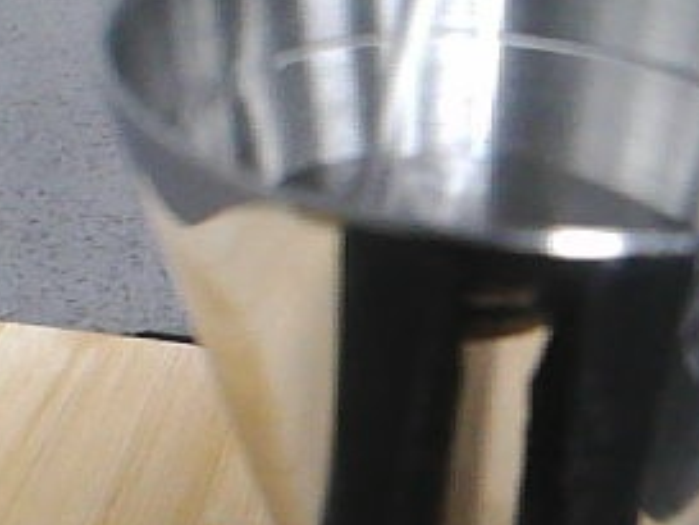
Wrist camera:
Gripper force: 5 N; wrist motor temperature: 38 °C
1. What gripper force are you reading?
My gripper force reading is 5 N.
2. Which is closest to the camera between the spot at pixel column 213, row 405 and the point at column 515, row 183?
The point at column 515, row 183
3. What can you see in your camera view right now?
I see a close-up of a shiny metal vessel with a wide round rim and a tapering side, with dark gripper-like parts in front of it, a pale wooden surface and a speckled grey area behind.
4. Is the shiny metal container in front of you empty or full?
The part of its inside that I can see looks empty.
